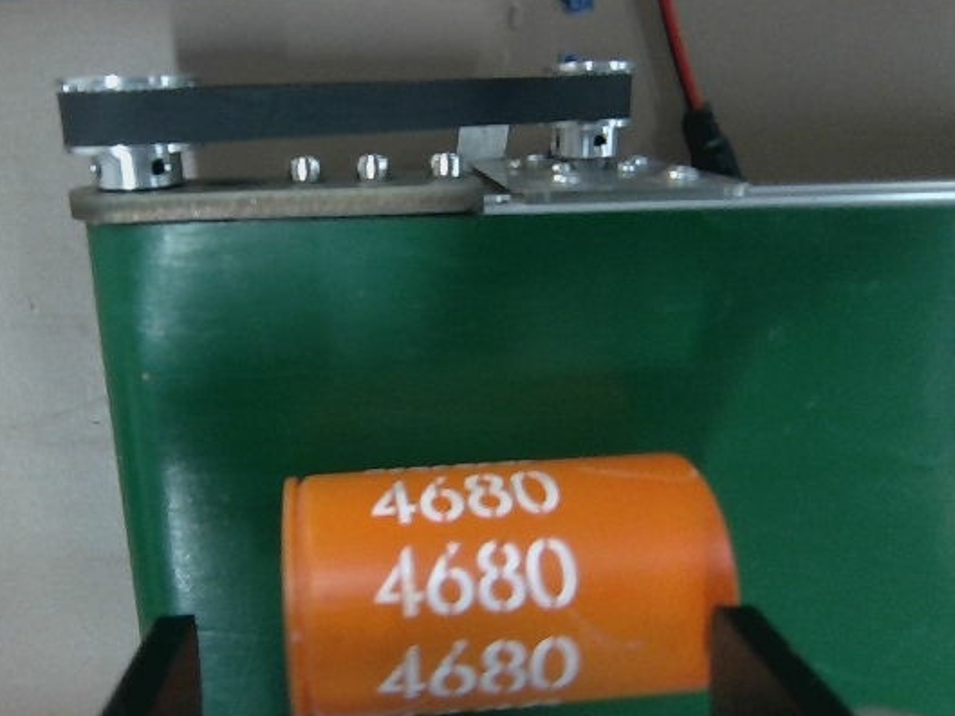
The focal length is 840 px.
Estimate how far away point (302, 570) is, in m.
0.156
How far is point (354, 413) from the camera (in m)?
0.187
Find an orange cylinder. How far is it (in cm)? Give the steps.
Location: (564, 579)
Edge pixels: (285, 601), (735, 570)
Size in the image = √((735 − 285)² + (601 − 570)²) = 451 px
Physical size ≈ 8.5 cm
Depth = focal length × physical size ÷ size in the image = 840 × 8.5 ÷ 451 = 15.8 cm
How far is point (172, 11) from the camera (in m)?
0.241
